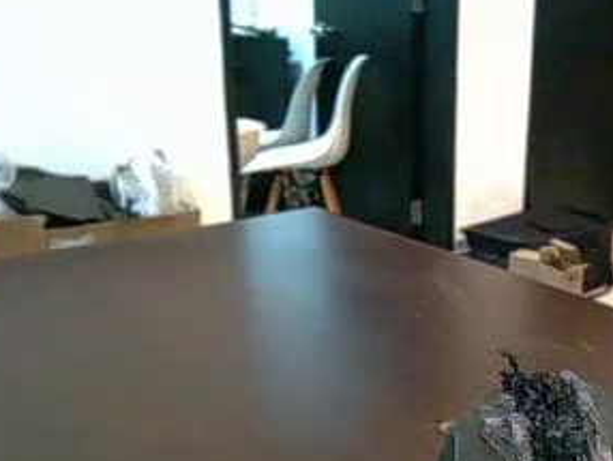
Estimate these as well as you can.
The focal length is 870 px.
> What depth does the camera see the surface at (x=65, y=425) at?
21.6 in.
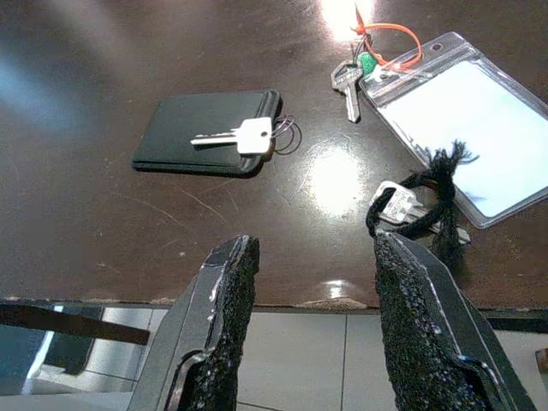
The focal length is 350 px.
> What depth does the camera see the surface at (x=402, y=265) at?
3.5 in.
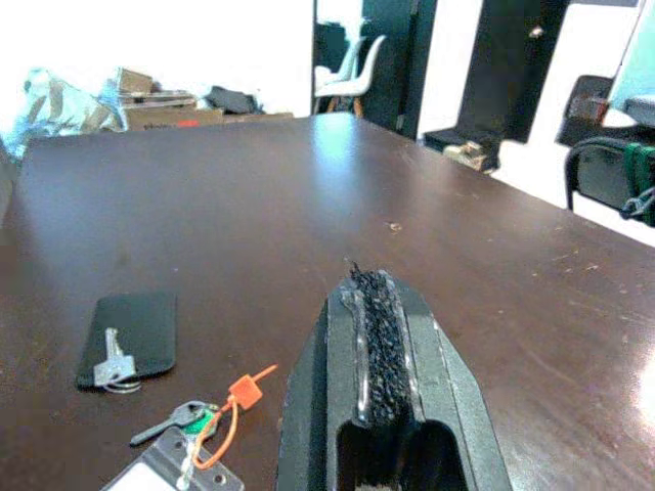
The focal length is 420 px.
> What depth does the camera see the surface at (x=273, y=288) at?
15.1 in.
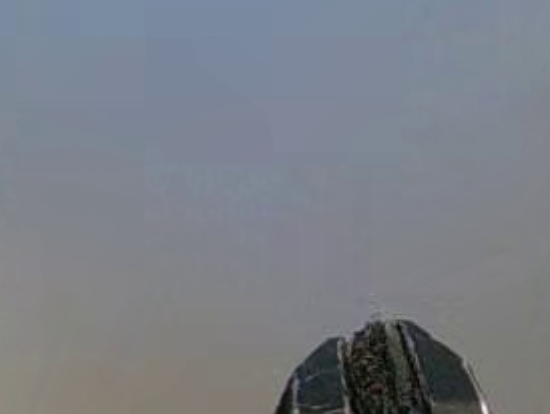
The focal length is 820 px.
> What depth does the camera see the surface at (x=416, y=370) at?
3.4 in.
